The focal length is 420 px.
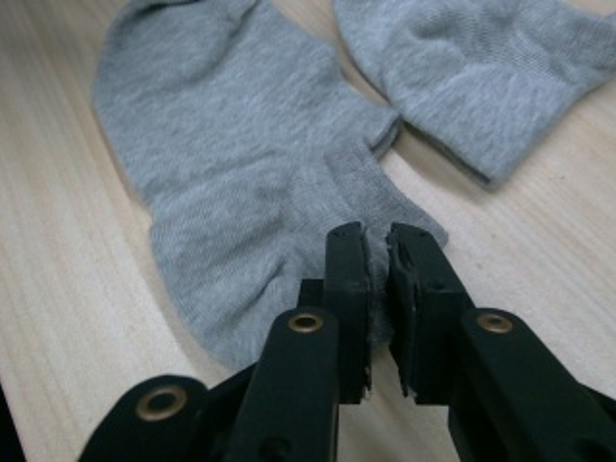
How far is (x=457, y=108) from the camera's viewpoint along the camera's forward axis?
0.12 m

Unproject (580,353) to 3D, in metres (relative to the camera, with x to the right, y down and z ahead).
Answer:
(0.070, 0.031, 0.102)

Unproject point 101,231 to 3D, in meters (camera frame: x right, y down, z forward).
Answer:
(-0.063, 0.000, 0.133)

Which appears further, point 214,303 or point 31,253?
point 31,253

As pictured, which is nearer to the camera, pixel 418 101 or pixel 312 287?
pixel 312 287

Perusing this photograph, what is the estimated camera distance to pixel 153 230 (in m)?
0.12

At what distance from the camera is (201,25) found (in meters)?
0.16

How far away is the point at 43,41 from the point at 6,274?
0.10m

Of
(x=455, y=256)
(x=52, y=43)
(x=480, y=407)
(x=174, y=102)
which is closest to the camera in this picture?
(x=480, y=407)

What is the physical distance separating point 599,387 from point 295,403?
0.292 feet

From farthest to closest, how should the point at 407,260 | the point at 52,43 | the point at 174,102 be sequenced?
the point at 52,43, the point at 174,102, the point at 407,260

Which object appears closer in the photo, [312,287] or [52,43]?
[312,287]

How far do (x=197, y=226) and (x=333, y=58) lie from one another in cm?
7.6

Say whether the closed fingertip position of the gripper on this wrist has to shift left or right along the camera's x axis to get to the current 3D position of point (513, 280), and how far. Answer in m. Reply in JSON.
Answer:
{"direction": "right", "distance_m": 0.039}

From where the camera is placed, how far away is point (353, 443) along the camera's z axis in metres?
0.10

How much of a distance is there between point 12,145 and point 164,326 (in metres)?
0.09

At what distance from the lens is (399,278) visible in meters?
0.08

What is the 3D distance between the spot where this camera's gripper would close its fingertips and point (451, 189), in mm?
35

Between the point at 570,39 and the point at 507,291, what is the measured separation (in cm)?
8.4

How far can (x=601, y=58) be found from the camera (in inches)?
4.88

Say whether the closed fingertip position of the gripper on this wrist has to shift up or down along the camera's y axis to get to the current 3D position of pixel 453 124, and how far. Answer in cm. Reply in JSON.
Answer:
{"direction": "up", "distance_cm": 3.8}

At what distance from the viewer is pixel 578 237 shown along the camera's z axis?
114 mm

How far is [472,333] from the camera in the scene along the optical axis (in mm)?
62

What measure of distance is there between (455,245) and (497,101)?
4.6cm

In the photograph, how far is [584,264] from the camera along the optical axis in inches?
4.37

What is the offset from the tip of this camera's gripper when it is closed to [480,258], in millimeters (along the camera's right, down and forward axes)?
(31, 1, 4)

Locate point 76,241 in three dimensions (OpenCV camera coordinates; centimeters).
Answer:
(-7.0, 0.3, 13.2)
